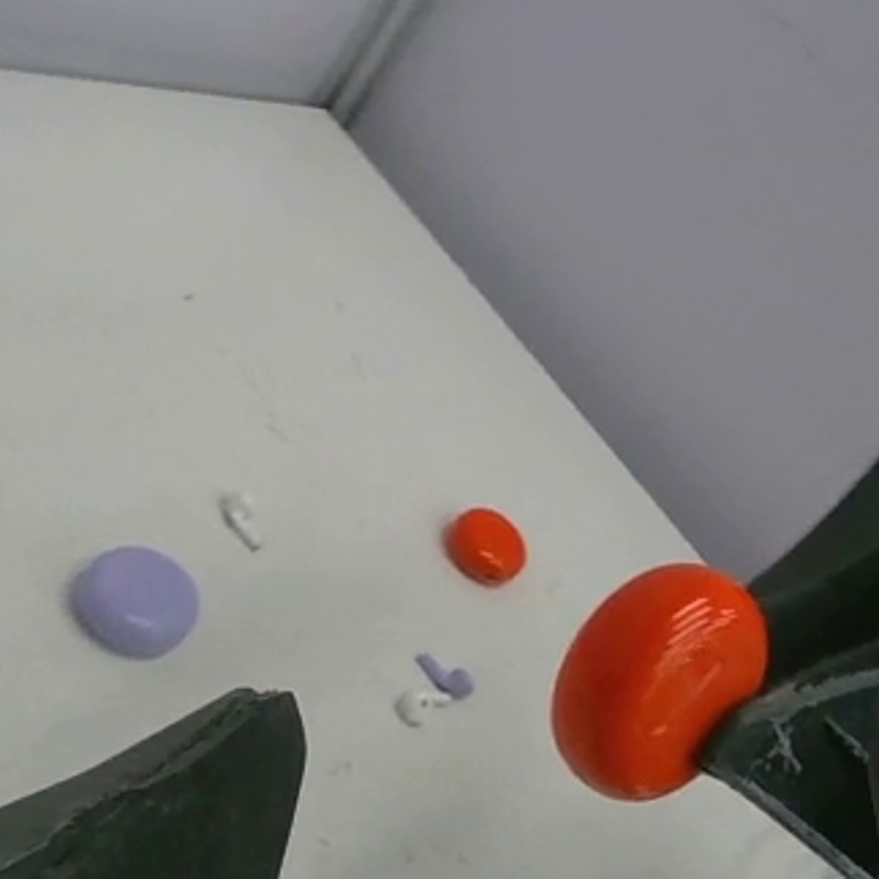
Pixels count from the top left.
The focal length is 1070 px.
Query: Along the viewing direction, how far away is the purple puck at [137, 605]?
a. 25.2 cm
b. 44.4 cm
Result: b. 44.4 cm
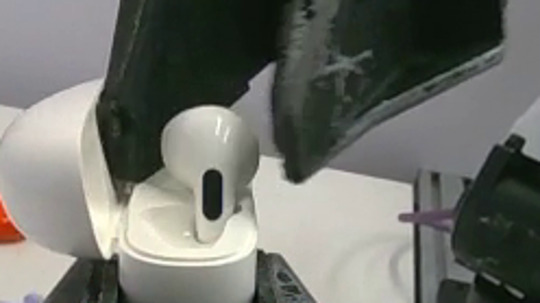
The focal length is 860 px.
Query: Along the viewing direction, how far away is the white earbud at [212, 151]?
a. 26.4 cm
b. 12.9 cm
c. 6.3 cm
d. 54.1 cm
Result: b. 12.9 cm
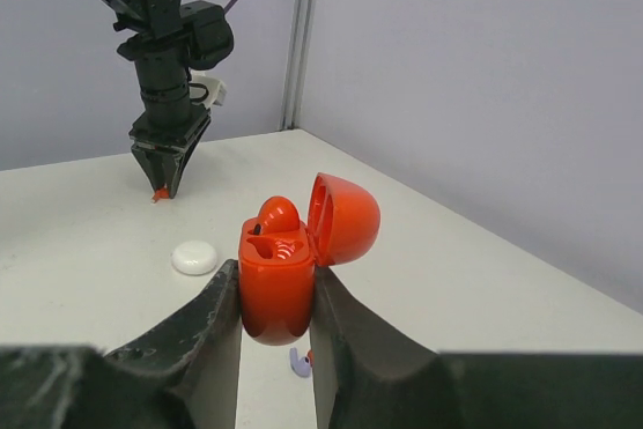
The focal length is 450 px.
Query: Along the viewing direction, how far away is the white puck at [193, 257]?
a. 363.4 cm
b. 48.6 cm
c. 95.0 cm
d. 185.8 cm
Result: b. 48.6 cm
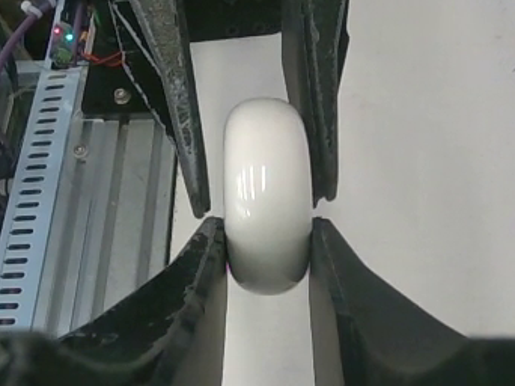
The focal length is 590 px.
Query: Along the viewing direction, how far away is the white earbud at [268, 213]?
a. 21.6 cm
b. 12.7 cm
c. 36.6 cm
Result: b. 12.7 cm
